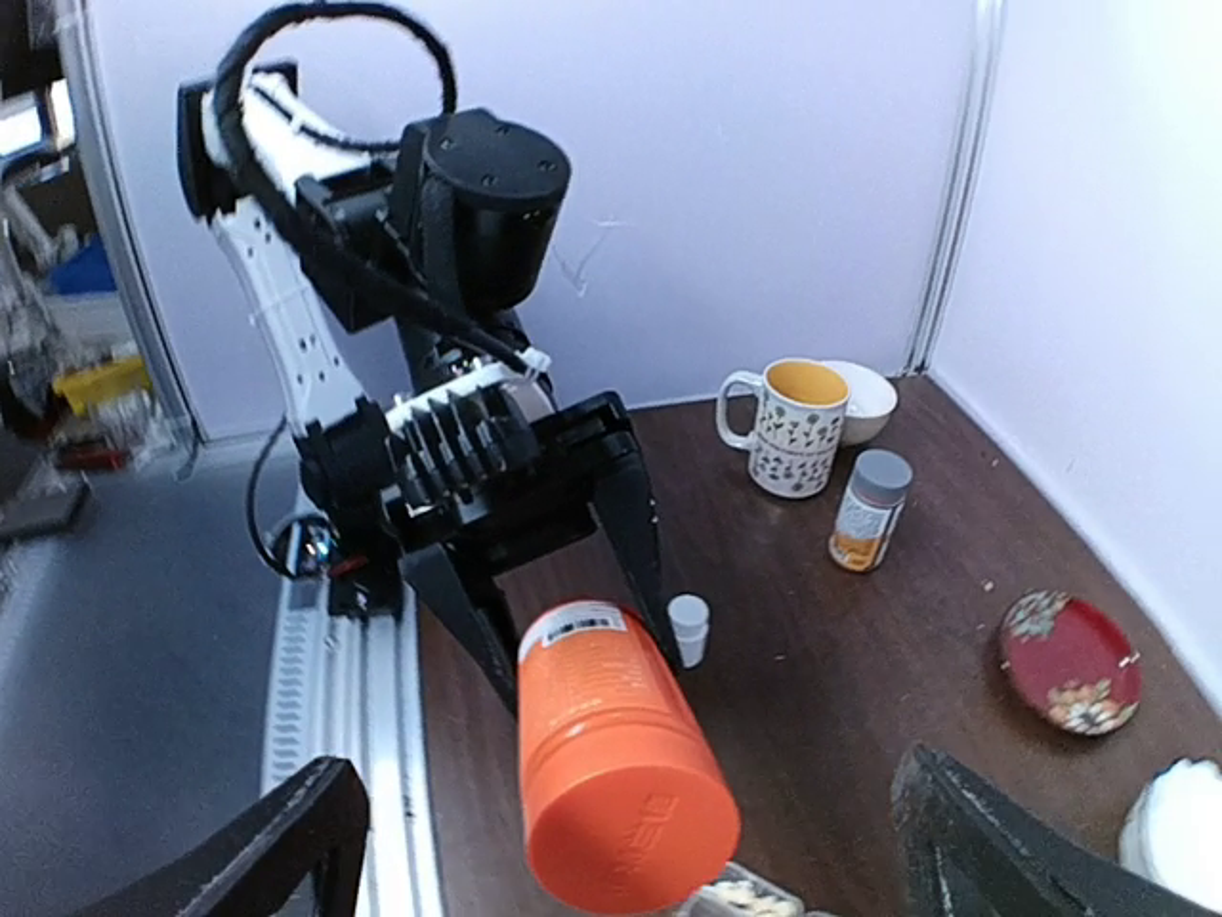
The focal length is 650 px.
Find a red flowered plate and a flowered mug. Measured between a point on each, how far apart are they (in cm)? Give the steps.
Red flowered plate: pixel (1072, 663), depth: about 46.8 cm
Flowered mug: pixel (791, 444), depth: about 60.5 cm
Gap in the image plane: about 31.7 cm
Depth gap = 60.5 - 46.8 = 13.7 cm
Total distance = sqrt(gap in the image plane^2 + depth gap^2) = sqrt(31.7^2 + 13.7^2) = 34.5 cm
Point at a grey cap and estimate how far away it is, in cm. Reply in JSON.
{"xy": [881, 472], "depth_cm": 51.9}
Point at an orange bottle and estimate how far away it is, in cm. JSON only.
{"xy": [631, 810], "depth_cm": 12.9}
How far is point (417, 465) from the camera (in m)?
0.154
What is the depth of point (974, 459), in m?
0.709
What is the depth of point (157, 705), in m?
0.425
